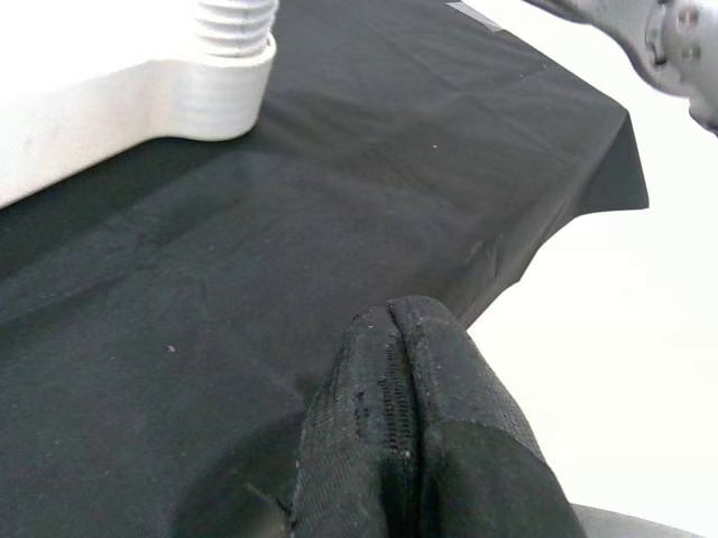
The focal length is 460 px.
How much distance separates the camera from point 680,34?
0.174 m

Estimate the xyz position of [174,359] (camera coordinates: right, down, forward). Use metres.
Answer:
(-0.054, 0.025, 0.131)

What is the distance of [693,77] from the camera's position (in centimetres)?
17.6

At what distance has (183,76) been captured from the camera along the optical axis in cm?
17.8

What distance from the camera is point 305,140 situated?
0.801 feet

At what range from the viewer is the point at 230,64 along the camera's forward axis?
7.25 inches

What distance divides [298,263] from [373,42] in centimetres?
25.2

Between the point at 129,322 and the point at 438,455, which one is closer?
the point at 438,455

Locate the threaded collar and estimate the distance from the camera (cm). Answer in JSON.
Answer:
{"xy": [236, 22], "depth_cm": 17.4}

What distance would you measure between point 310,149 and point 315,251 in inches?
3.46

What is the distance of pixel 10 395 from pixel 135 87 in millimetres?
116

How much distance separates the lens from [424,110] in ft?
0.996

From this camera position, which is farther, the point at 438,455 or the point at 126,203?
the point at 126,203

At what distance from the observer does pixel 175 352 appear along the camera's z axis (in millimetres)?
133

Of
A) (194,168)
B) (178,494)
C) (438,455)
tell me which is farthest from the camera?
(194,168)

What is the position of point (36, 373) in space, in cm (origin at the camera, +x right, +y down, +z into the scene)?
(-9.8, 3.0, 13.5)

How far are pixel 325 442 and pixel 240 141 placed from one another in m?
0.199

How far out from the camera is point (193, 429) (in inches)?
4.71
